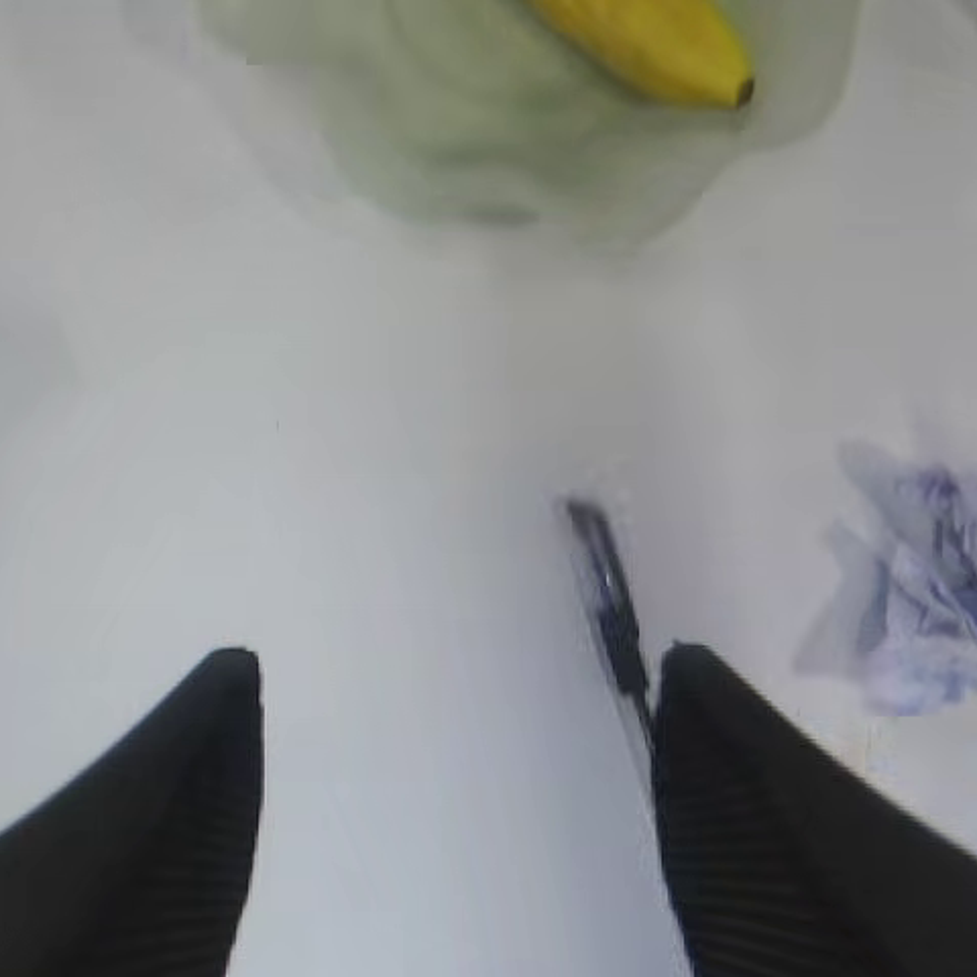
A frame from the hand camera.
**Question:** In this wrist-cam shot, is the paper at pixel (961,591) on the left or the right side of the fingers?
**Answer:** right

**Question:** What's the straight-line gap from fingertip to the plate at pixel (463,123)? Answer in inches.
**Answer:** around 10.7 inches

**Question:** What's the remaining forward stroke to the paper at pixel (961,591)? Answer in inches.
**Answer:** around 7.4 inches

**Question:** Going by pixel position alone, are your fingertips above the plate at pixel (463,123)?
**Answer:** no

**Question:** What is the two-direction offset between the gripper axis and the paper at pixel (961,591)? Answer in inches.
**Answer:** 6.5 inches right, 3.4 inches down

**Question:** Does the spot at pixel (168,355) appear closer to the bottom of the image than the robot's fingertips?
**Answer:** no

